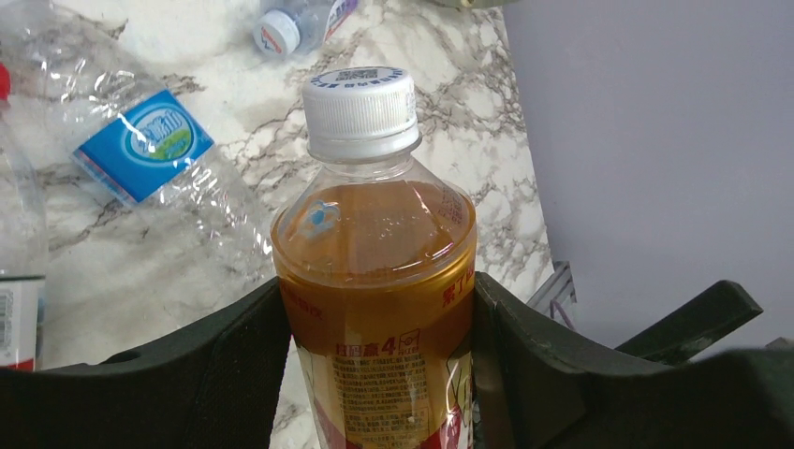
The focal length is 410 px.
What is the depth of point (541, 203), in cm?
78.7
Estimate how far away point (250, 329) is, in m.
0.100
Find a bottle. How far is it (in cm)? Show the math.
Pixel: (373, 236)
Endpoints: (273, 258), (474, 258)
Apparent span = 474 - 273 = 201 px
True span: about 5.9 cm
Distance from the camera = focal length * true span / apparent span = 410 * 5.9 / 201 = 12.0 cm
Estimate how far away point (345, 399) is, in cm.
12.8
